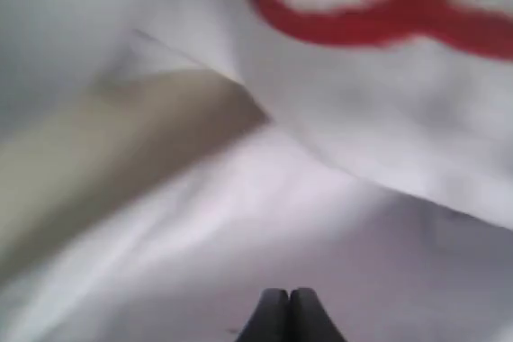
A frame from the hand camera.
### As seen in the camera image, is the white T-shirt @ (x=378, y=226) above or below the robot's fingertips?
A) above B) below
A

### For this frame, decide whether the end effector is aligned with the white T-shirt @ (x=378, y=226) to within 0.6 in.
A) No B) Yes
A

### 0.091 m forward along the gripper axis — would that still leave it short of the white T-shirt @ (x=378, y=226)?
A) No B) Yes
A

